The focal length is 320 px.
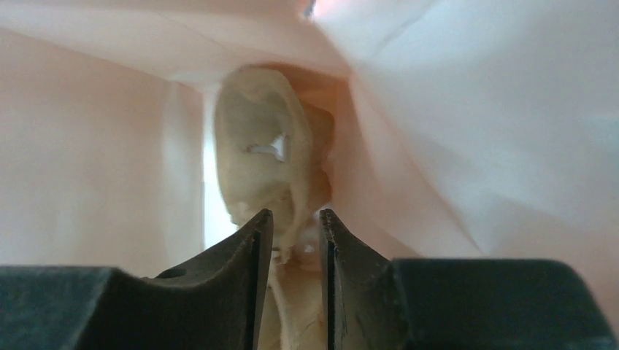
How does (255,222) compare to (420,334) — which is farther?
(255,222)

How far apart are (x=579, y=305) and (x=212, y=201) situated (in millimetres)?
259

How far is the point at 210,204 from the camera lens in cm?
26.7

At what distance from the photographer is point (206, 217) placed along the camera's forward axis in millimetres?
269

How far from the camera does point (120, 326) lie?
38mm

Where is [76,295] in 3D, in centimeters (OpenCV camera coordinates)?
(-2.4, 1.2, 3.2)

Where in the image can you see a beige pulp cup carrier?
(255, 153)

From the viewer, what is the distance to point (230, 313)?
0.079 m

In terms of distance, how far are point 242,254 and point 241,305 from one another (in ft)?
0.048

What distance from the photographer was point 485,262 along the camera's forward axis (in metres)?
0.034

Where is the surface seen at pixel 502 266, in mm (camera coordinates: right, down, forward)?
(21, 10, 34)

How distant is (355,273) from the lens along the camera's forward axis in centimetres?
7.4

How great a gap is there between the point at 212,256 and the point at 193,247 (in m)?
0.197

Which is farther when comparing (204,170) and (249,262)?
(204,170)

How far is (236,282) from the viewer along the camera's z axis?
0.086m

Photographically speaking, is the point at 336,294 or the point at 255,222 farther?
the point at 255,222

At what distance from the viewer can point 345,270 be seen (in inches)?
3.06

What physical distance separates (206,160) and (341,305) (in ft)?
0.695
